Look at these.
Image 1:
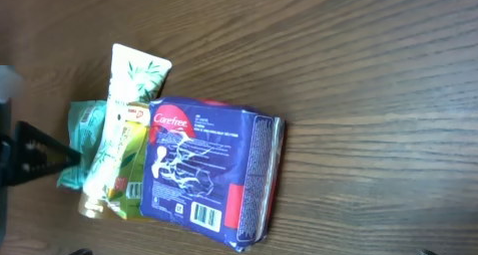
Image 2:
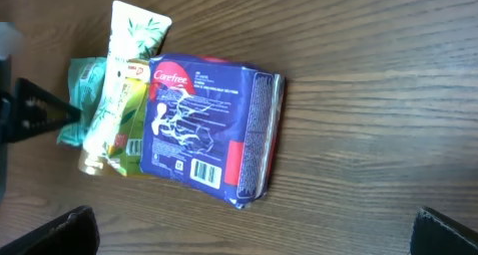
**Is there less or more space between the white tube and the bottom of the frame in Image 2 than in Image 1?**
More.

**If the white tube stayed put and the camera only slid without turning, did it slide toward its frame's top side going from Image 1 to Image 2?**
No.

